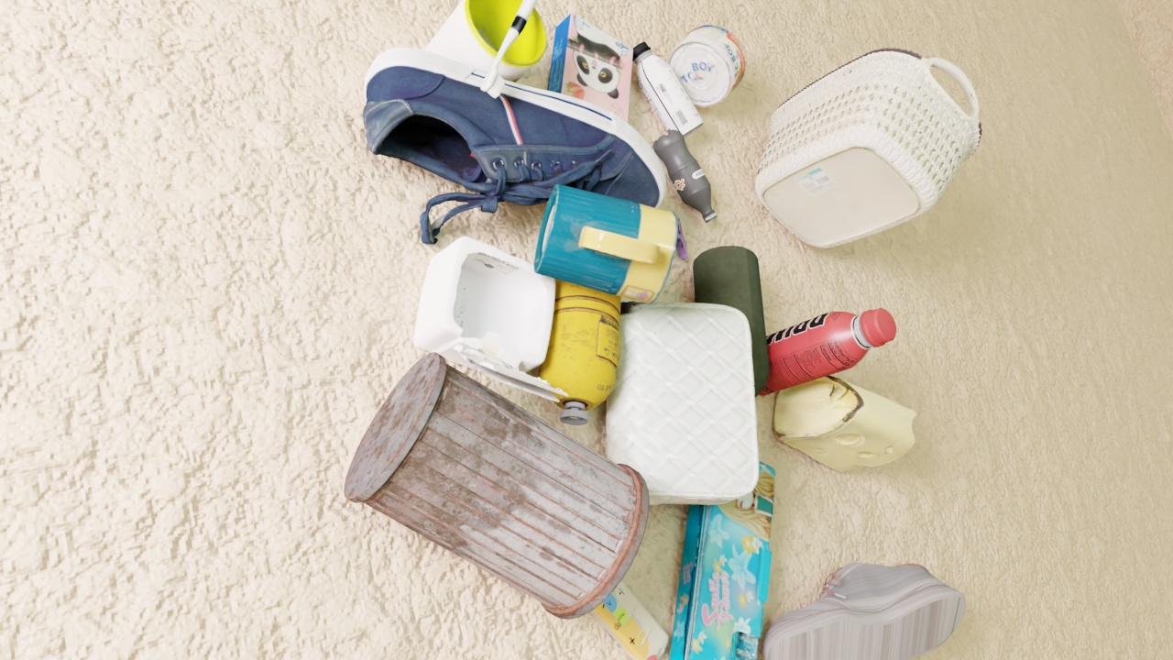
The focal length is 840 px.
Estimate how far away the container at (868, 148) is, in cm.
99.4
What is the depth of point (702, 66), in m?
0.970
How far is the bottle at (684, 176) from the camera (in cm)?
95.0
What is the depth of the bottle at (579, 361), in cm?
76.9
